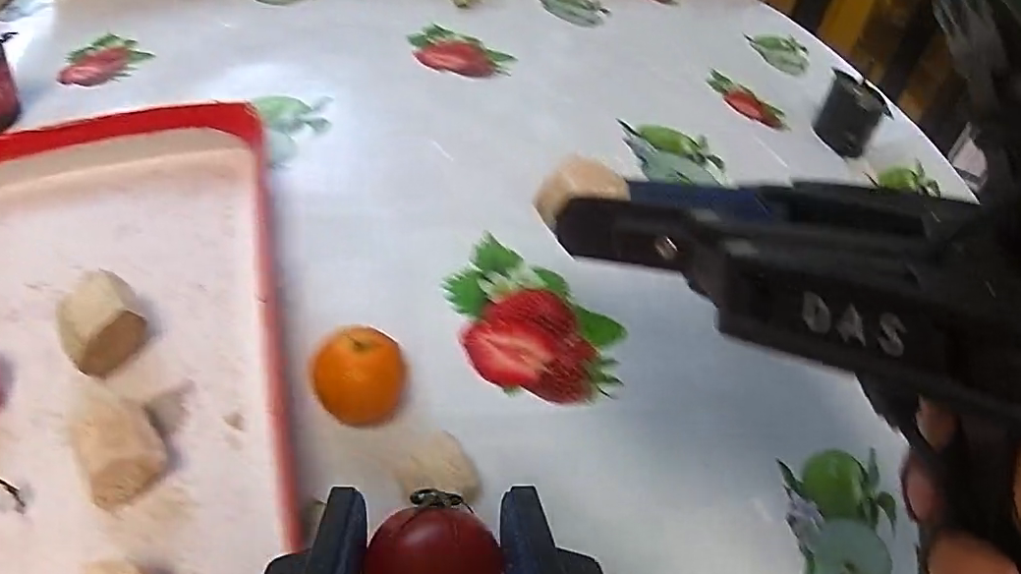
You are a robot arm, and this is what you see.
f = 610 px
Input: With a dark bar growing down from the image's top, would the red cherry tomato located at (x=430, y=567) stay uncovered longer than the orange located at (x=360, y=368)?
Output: yes
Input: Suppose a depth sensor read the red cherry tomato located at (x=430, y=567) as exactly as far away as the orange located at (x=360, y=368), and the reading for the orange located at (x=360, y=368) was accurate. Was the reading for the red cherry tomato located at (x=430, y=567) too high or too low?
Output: too high
